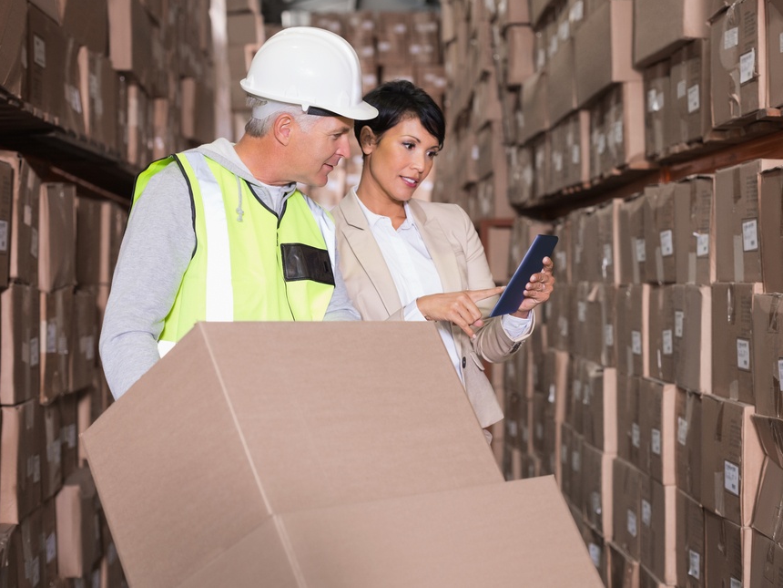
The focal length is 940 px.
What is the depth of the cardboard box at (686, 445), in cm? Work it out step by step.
Opposite edges: (688, 391), (688, 494)
Actual size ≈ 31.6 cm
Size in pixels = 494 − 391 = 103 px
Depth = focal length × actual size ÷ size in pixels = 940 × 31.6 ÷ 103 = 288.4 cm
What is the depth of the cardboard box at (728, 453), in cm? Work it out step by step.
Opposite edges: (733, 401), (731, 520)
Actual size ≈ 32.6 cm
Size in pixels = √((733 − 731)² + (520 − 401)²) = 119 px
Depth = focal length × actual size ÷ size in pixels = 940 × 32.6 ÷ 119 = 257.5 cm
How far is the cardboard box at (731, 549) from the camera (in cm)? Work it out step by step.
Opposite edges: (708, 511), (708, 587)
Actual size ≈ 21.3 cm
Size in pixels = 587 − 511 = 76 px
Depth = focal length × actual size ÷ size in pixels = 940 × 21.3 ÷ 76 = 263.4 cm
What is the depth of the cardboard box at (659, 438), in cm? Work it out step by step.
Opposite edges: (658, 381), (656, 480)
Actual size ≈ 32.6 cm
Size in pixels = √((658 − 656)² + (480 − 381)²) = 99 px
Depth = focal length × actual size ÷ size in pixels = 940 × 32.6 ÷ 99 = 309.5 cm
